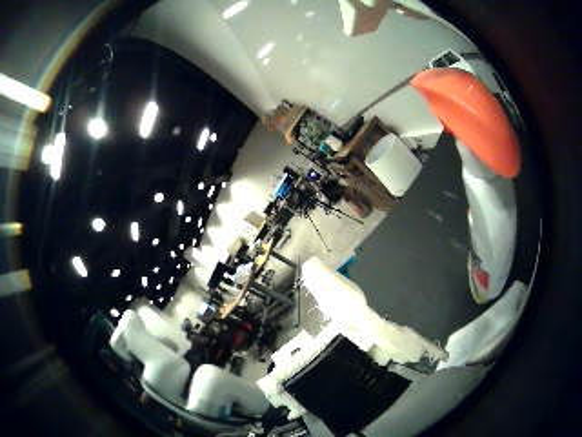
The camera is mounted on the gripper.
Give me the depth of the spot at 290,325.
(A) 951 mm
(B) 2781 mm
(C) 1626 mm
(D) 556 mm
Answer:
(C)
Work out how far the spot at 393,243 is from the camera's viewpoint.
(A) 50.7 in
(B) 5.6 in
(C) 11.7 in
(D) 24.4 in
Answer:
(C)
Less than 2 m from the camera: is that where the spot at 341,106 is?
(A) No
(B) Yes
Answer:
(B)
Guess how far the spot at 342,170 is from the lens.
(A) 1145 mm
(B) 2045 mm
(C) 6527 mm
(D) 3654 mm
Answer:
(A)
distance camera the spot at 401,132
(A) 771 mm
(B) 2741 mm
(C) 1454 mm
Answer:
(A)
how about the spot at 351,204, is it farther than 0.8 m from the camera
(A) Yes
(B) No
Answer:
(A)
